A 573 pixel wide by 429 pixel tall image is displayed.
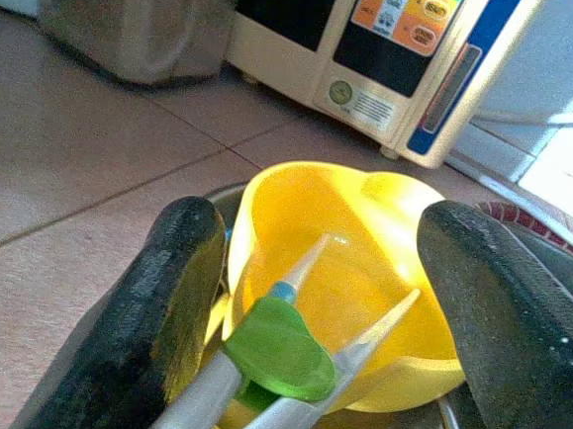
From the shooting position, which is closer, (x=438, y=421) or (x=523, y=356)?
(x=523, y=356)

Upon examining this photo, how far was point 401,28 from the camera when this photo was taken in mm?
286

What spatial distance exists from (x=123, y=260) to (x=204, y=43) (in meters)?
0.201

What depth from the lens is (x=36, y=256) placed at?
0.165 m

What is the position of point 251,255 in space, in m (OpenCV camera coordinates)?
(-0.011, 0.014, 0.134)

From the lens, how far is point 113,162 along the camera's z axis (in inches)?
9.01

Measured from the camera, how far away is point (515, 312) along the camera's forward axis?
0.214 ft

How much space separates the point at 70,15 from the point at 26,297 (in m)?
0.215

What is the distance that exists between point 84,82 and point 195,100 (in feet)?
0.259

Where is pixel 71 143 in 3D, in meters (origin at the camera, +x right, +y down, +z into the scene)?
(-0.122, -0.040, 0.229)

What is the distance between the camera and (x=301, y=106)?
0.378 m

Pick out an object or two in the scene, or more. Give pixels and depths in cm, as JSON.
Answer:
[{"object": "green clip", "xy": [278, 352], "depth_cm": 7.8}]

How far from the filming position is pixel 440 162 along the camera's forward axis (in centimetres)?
32.4

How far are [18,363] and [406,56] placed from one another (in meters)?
0.291

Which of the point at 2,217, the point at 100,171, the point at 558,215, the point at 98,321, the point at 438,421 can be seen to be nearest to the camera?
the point at 98,321

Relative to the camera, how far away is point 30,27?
0.315 metres

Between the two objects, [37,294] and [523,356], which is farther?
[37,294]

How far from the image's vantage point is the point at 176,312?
6.7cm
